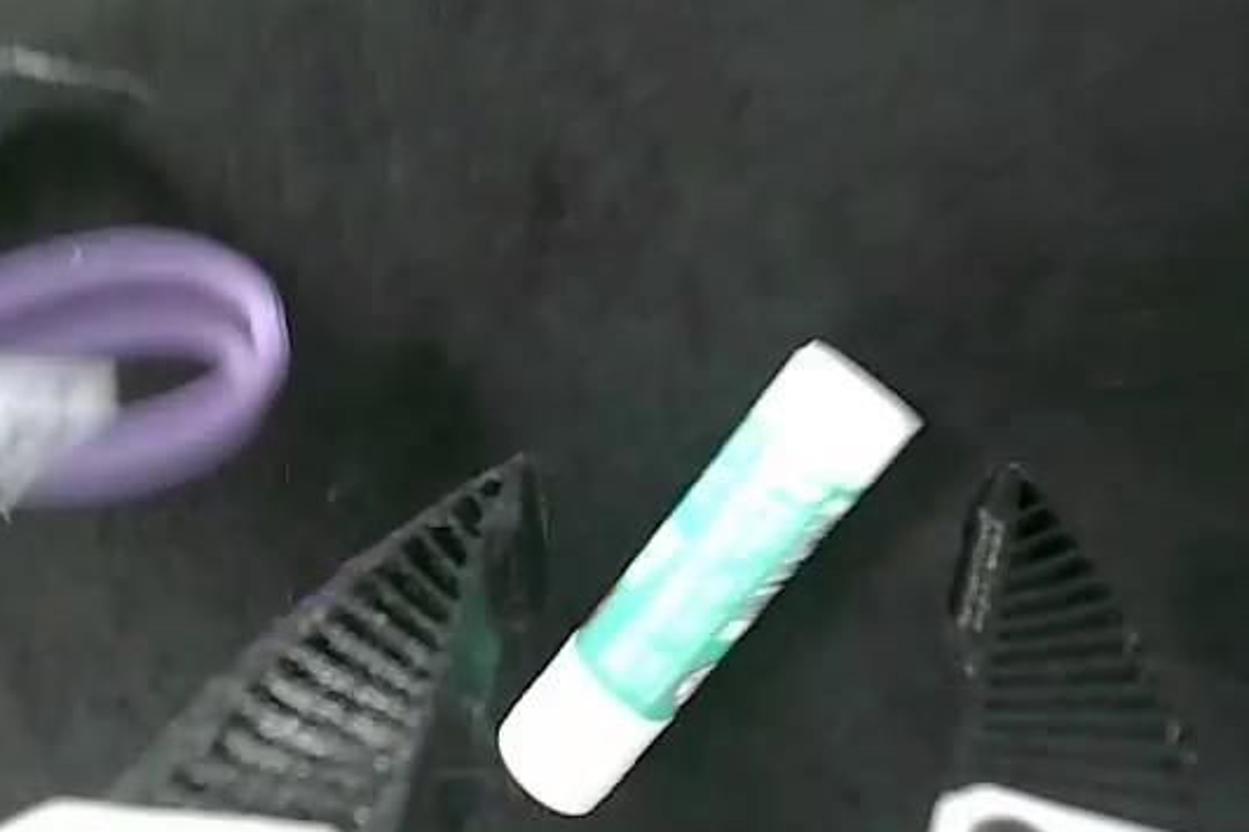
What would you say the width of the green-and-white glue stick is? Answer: Approx. 1.9 cm
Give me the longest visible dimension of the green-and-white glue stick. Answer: Approx. 8.2 cm
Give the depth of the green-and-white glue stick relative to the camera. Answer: Approx. 15.8 cm
